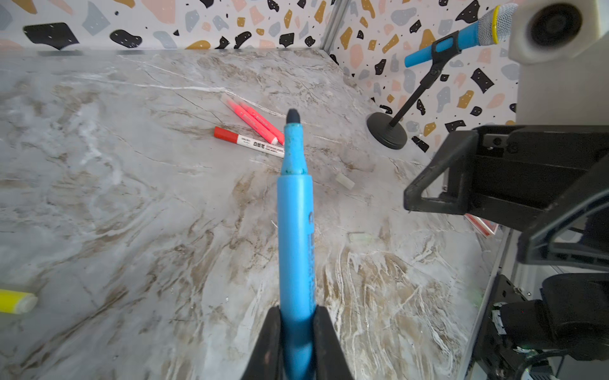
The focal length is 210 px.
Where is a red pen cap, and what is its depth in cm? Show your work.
Pixel: (220, 133)
Edges: (214, 131), (237, 139)
Size in the image = √((237 − 214)² + (139 − 131)²) = 24 px
Physical size ≈ 3.8 cm
Depth = focal length × physical size / size in the image = 210 × 3.8 / 24 = 33.2 cm
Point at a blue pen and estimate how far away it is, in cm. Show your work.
Pixel: (295, 182)
Edges: (278, 245), (313, 244)
Size in the image = √((313 − 278)² + (245 − 244)²) = 35 px
Physical size ≈ 1.4 cm
Depth = focal length × physical size / size in the image = 210 × 1.4 / 35 = 8.4 cm
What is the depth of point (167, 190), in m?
0.285
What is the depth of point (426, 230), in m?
0.427
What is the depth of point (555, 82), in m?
0.129
